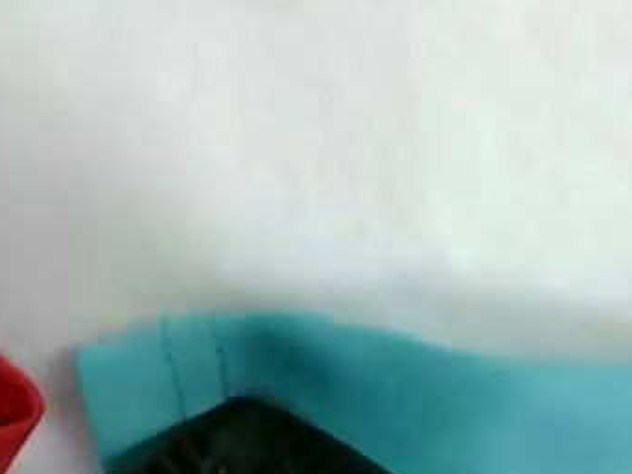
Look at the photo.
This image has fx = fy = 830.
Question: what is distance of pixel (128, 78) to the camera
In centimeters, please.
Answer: Estimated at 11.2 centimeters.

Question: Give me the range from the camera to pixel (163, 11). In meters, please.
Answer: Its depth is about 0.111 meters.

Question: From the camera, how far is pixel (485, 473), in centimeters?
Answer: Its depth is about 13.0 centimeters.

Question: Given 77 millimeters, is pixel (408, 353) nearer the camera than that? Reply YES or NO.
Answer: NO

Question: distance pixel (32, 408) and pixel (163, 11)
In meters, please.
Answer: Close to 0.057 meters.

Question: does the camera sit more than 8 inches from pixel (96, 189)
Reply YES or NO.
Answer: NO

